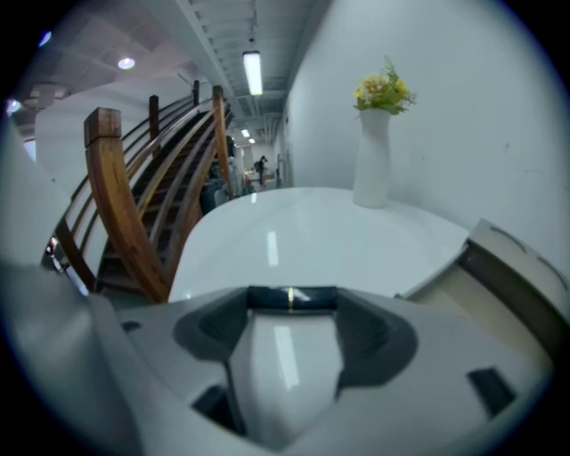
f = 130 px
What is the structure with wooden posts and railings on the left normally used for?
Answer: It is a staircase, used for walking up or down between floors.
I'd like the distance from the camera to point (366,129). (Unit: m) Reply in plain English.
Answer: Estimated at 0.252 metres.
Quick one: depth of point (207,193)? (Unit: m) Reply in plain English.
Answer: The camera is 1.631 metres from point (207,193).
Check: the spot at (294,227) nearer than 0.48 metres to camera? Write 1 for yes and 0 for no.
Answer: 1
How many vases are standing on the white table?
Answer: There is one vase on the table.
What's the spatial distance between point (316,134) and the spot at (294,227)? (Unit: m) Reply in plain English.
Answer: approx 1.290 metres
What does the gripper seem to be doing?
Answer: Holding a dark cylindrical object
